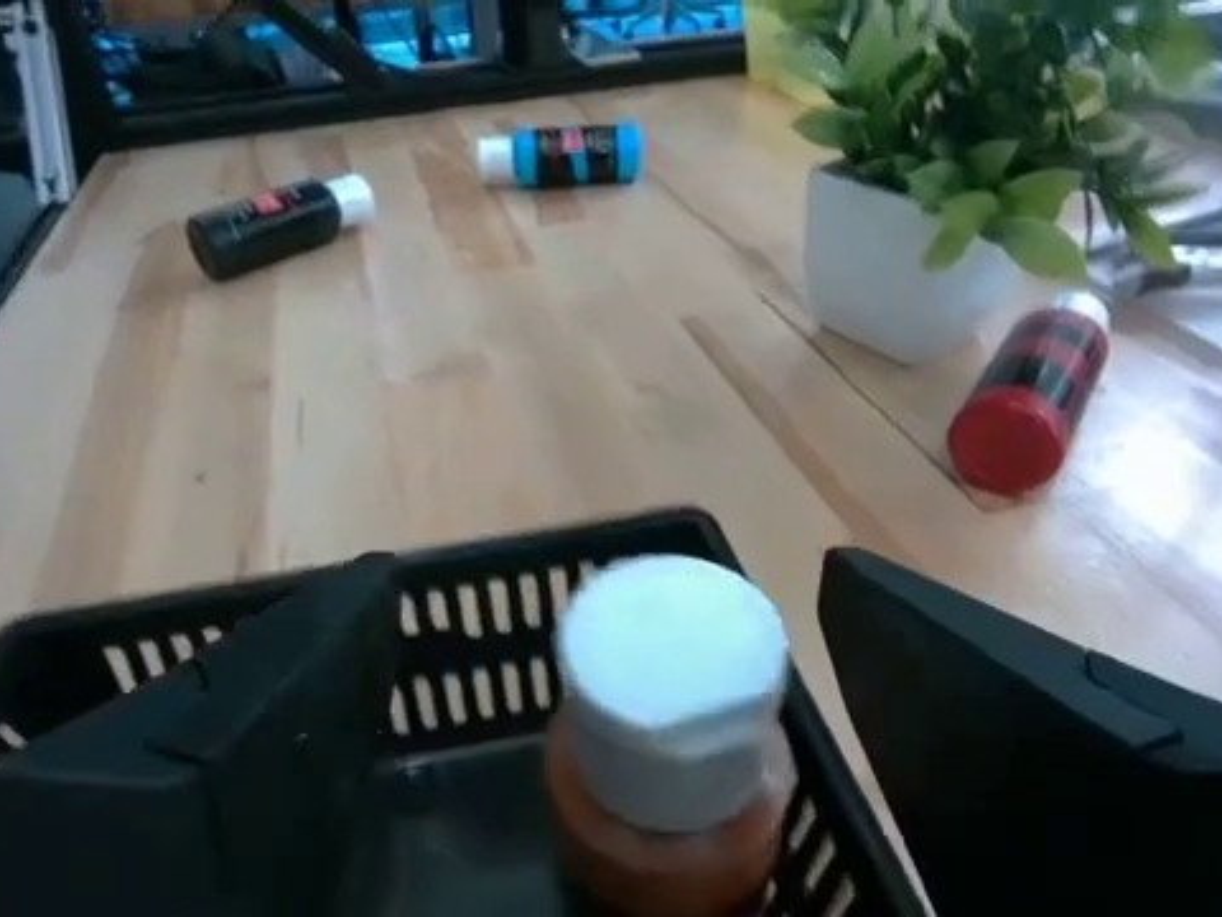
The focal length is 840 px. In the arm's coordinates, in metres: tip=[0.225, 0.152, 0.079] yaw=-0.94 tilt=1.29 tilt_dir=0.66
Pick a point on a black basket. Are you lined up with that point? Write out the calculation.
Black basket: at (482, 612)
Where the gripper would land if lowered vertically: below the picture
Offset right in the picture ≈ -0.033 m
Offset up in the picture ≈ 0.054 m
Picture right, in the arm's axes = (cos(yaw), sin(yaw)) = (cos(-0.94), sin(-0.94)) = (0.590, -0.808)
Picture up, in the arm's axes = (-sin(yaw), cos(yaw)) = (0.808, 0.590)
Move = offset right × picture right + offset up × picture up = -0.033 × (0.590, -0.808) + 0.054 × (0.808, 0.590) = (0.024, 0.059) m
Target = tip + move = (0.225, 0.152) + (0.024, 0.059) = (0.249, 0.211) m
Distance to move = √(0.024² + 0.059²) = 0.064 m
Lined up (within 0.02 m)? 0.064 ≥ 0.02, so no
